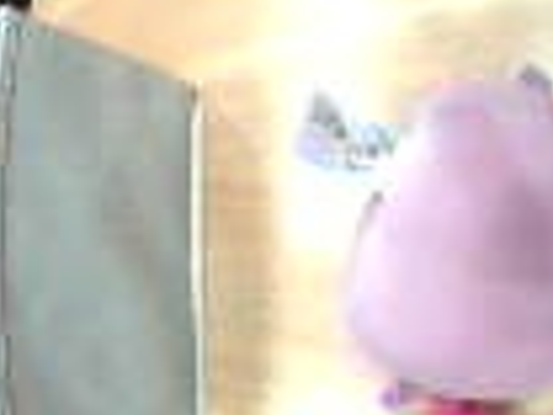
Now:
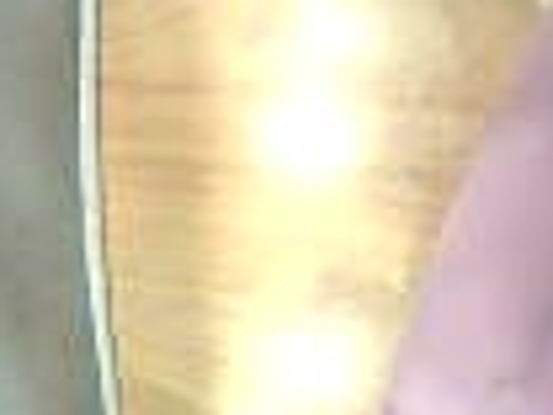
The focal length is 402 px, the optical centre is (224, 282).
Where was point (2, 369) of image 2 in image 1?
[152, 333]
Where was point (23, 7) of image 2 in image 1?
[169, 141]
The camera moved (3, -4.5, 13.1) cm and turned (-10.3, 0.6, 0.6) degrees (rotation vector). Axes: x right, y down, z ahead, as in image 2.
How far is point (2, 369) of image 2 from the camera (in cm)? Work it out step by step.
Match in image 1: (152, 333)
Lens distortion: too large to triangulate
Depth by eye ~ 13.4 cm
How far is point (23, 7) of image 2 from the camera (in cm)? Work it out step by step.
Match in image 1: (169, 141)
Lens distortion: too large to triangulate
Depth by eye ~ 11.9 cm
